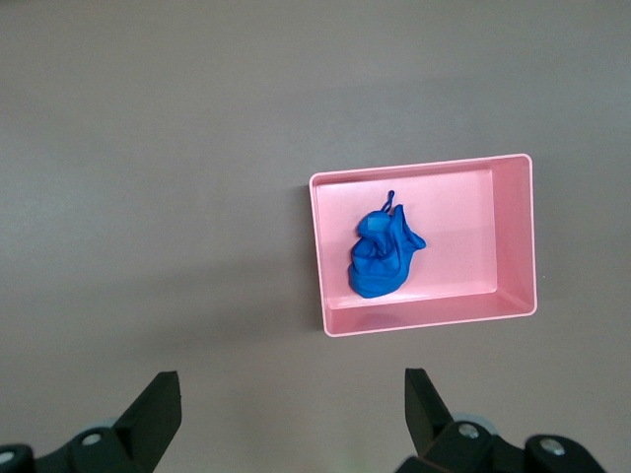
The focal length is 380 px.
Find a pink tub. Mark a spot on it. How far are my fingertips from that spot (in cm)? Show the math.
Where the fingertips would meet: pixel (292, 376), depth ≈ 16.4 cm
Pink tub: pixel (469, 206), depth ≈ 64.1 cm
Forward = object depth - fingertip depth = 64.1 - 16.4 = 47.7 cm
Right of the fingertips ≈ 26.6 cm
Down from the fingertips ≈ -11.3 cm
Total distance = sqrt(forward^2 + right^2 + down^2) = sqrt(47.7^2 + 26.6^2 + (-11.3)^2) = 55.8 cm
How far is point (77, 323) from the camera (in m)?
0.652
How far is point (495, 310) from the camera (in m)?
0.599
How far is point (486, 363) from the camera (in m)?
0.675
